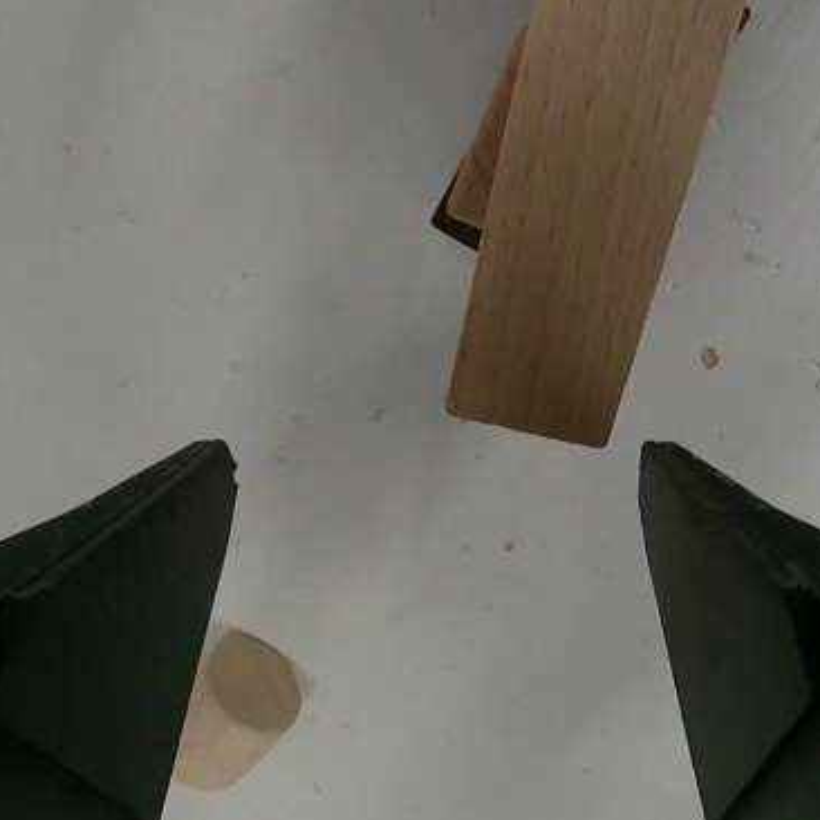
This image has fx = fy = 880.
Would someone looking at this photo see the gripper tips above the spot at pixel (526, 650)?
yes
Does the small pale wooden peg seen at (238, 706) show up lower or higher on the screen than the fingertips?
lower
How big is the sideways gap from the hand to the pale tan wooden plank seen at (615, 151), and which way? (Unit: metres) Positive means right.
0.025
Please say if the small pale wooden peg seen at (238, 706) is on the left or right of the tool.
left
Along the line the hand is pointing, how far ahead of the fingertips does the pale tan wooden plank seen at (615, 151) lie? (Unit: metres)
0.009
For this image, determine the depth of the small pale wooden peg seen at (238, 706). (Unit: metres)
0.225
